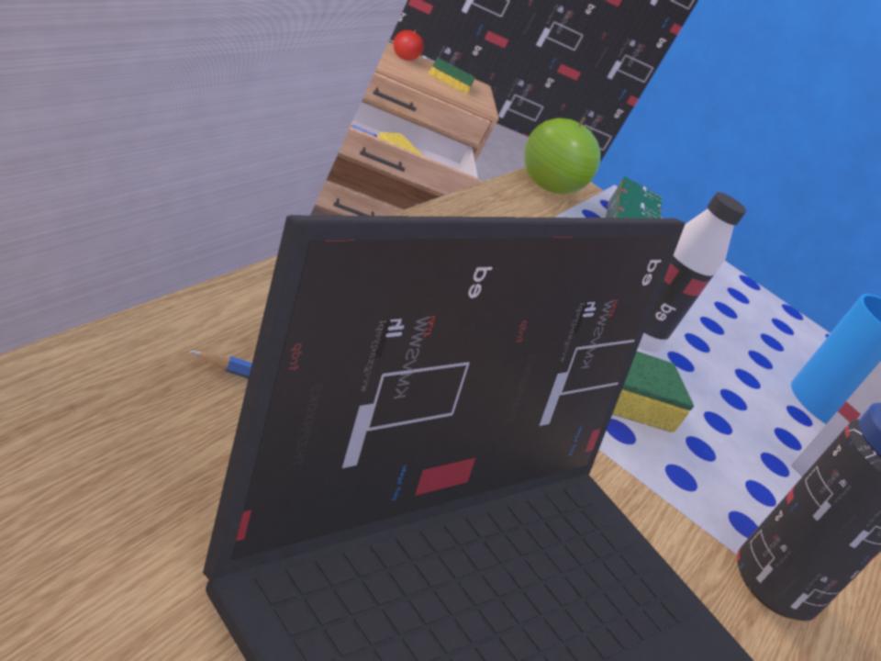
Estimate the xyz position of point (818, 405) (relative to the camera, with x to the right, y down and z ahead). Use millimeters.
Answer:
(354, 70, 983)

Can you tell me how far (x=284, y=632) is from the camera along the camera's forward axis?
0.501m

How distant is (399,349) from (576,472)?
23.5 cm

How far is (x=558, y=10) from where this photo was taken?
3695 mm

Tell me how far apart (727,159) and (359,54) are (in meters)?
0.512

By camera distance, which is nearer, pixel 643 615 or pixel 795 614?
pixel 643 615

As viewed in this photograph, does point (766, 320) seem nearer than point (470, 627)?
No

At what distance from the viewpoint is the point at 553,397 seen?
0.644 meters

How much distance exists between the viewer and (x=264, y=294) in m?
0.739

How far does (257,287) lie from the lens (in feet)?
2.433

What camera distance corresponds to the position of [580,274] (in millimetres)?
601

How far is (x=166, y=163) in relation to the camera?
1.083 metres

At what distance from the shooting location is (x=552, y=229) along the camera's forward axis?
56.5cm

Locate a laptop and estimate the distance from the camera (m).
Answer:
[447,449], 0.591 m

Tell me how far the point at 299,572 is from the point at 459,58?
3425mm

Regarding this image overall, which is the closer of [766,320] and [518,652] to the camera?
[518,652]

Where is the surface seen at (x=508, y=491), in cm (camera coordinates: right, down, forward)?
(4.3, 10.1, 66.0)

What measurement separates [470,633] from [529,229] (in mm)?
216
